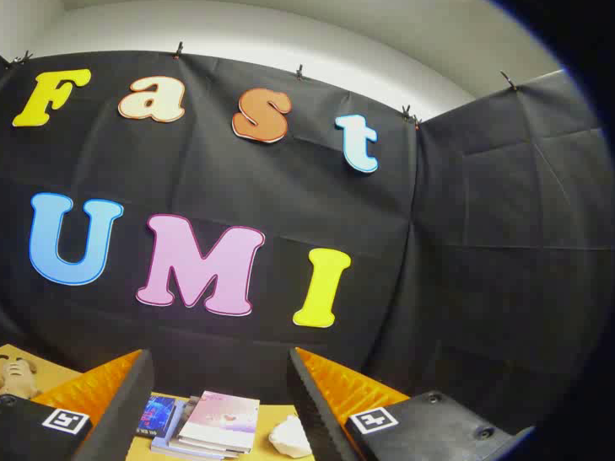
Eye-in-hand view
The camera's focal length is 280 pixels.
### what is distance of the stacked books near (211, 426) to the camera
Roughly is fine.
0.43 m.

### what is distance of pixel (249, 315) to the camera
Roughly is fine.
0.81 m.

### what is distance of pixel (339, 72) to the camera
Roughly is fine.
1.12 m.

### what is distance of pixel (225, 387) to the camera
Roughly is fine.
0.75 m.

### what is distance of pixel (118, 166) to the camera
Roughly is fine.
0.71 m.

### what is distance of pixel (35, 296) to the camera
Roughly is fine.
0.56 m.

